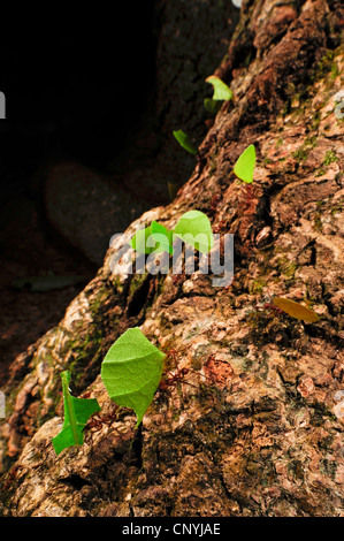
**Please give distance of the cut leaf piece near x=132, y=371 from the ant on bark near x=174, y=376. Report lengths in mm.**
11 millimeters.

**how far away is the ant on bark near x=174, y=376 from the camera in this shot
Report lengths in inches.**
3.3 inches.

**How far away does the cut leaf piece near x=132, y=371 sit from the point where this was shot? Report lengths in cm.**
7.5 centimeters.

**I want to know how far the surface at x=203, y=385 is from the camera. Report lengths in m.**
0.080 meters.

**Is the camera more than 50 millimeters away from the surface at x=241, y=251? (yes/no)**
Yes.

